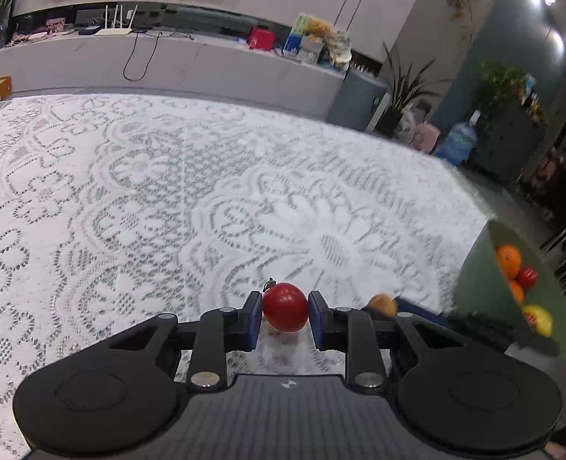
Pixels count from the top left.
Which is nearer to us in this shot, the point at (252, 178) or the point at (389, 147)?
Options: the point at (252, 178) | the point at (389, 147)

the point at (252, 178)

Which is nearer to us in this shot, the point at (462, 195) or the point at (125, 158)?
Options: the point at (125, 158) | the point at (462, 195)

the point at (125, 158)

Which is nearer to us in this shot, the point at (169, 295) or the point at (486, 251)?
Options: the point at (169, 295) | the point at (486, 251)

the point at (169, 295)

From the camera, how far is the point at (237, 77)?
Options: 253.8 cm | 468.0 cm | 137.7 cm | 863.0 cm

137.7 cm

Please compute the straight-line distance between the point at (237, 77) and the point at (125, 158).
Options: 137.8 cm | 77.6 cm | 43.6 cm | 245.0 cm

137.8 cm

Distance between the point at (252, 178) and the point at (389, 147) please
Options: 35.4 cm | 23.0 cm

35.4 cm

